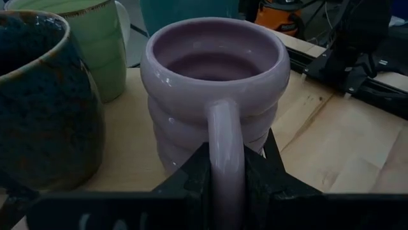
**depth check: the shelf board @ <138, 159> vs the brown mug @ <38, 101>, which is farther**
shelf board

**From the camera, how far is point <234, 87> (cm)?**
9.8

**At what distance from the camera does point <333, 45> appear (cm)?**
45.5

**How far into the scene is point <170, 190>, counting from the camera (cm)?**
6.0

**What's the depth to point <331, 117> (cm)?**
44.0

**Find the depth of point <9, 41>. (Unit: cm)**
14.0

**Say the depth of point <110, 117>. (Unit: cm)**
21.9

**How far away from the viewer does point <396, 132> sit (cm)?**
41.3

